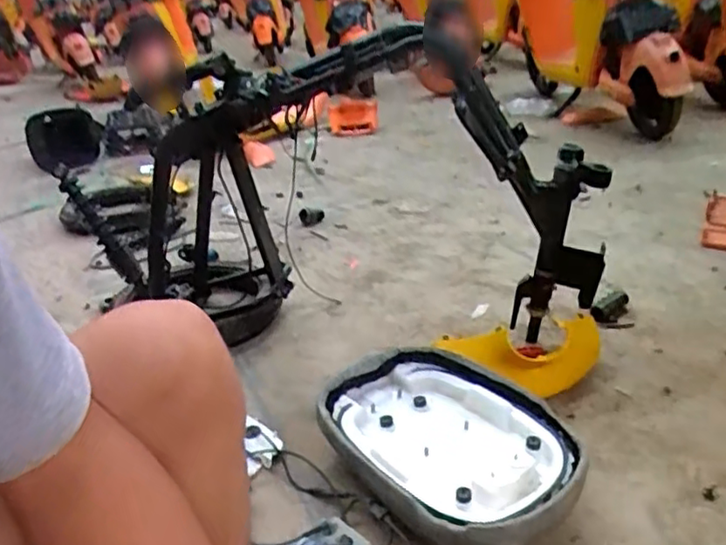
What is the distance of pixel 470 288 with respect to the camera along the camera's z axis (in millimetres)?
1391

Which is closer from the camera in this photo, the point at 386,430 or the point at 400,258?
the point at 386,430

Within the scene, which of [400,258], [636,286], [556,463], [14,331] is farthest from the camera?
[400,258]

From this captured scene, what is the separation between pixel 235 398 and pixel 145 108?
8.090 feet

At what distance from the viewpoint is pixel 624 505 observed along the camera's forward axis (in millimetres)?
844

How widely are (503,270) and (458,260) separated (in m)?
0.105

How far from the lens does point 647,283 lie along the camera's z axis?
129.8 cm

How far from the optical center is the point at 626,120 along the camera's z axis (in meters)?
2.058

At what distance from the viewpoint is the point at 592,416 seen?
3.298ft

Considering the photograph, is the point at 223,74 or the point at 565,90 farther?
the point at 565,90

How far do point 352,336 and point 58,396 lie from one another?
37.39 inches

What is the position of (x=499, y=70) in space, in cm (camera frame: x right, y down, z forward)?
(54.6, -80.7, 258.2)

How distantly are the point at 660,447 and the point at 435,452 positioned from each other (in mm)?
355

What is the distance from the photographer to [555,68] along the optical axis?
86.09 inches

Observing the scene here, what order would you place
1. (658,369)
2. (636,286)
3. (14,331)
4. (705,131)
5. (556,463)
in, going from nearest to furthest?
(14,331)
(556,463)
(658,369)
(636,286)
(705,131)

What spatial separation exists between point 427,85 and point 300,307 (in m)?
1.351

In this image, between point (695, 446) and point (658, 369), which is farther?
point (658, 369)

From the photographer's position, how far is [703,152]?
2031 mm

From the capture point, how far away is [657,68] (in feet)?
5.241

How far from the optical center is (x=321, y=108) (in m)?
2.557

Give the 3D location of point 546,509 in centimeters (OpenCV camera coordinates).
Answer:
(20.8, 26.8, 73.0)

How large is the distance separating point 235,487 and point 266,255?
0.780 metres

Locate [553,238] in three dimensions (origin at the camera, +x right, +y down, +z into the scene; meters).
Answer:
(0.309, -0.055, 1.048)
